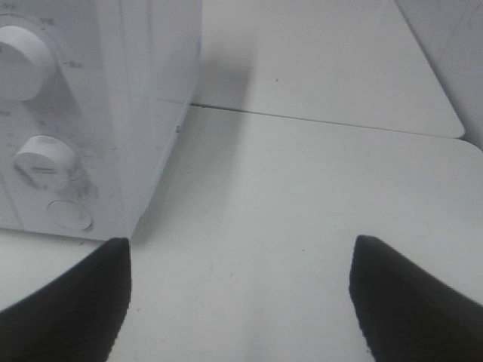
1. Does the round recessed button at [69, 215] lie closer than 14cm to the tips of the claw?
no
